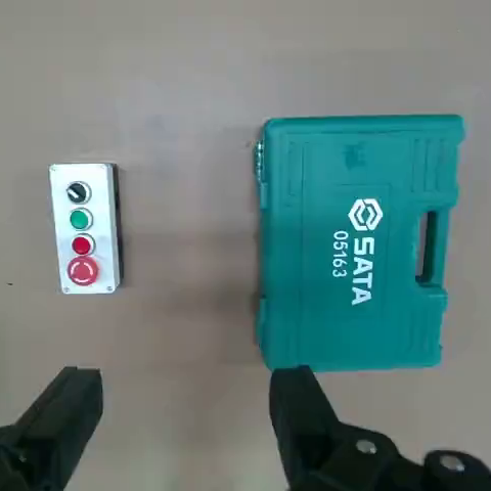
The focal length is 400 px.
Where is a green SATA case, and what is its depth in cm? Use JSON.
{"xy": [359, 189], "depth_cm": 50.3}
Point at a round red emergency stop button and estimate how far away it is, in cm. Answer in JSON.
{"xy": [82, 268], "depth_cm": 50.4}
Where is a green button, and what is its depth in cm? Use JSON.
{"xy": [80, 217], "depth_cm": 49.8}
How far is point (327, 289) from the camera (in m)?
0.53
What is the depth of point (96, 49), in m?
0.52
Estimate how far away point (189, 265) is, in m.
0.59
